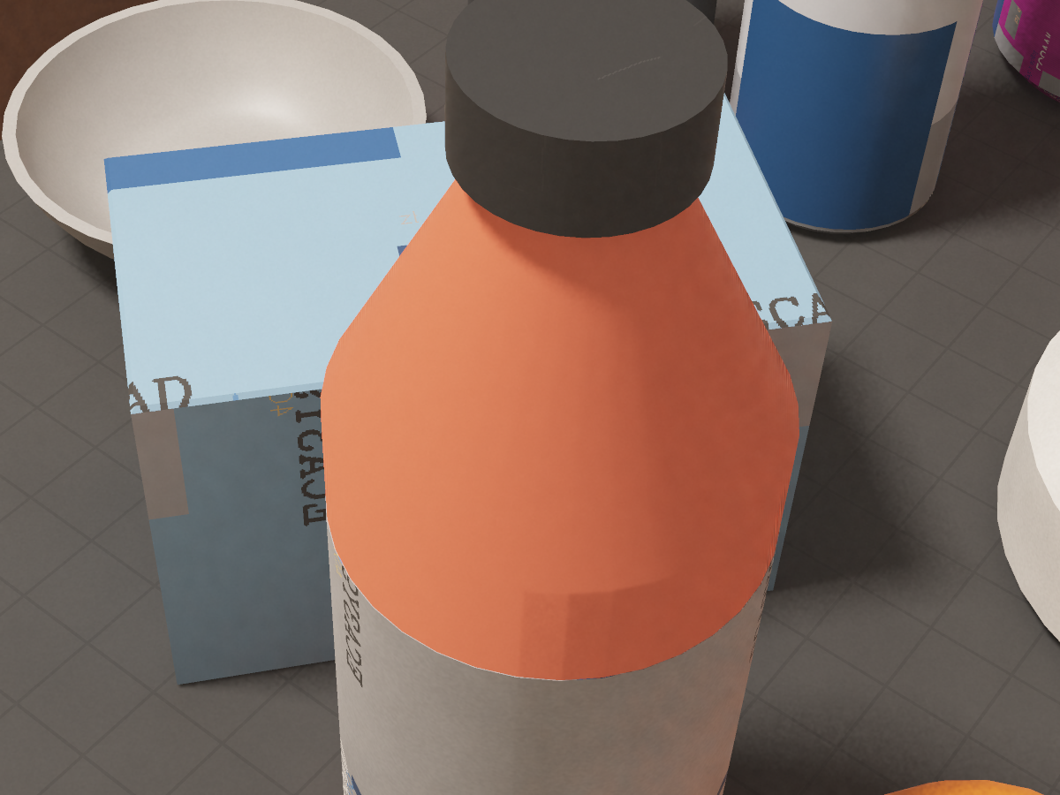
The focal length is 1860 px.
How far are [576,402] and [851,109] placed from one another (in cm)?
22.9

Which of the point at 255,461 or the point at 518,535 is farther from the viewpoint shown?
the point at 255,461

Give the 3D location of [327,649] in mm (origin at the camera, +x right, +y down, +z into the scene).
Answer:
(-39, 48, 355)

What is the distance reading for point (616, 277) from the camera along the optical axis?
204 millimetres

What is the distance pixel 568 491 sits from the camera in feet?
0.696

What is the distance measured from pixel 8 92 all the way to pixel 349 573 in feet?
2.303

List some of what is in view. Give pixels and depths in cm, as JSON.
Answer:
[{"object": "bottle", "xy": [557, 431], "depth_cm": 21.0}]

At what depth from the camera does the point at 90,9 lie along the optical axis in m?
0.901

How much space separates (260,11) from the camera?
1.510 feet

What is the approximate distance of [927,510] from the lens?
391 mm

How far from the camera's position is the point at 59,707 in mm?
349

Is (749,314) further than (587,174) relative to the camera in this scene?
Yes

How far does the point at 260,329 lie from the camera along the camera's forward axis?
311 millimetres

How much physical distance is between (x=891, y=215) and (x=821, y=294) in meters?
0.028

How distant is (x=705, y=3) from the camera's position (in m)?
0.436

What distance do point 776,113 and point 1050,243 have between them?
7.8 cm

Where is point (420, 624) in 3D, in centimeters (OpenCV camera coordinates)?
(-1.4, 2.8, 23.0)

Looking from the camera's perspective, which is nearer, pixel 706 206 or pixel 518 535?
pixel 518 535
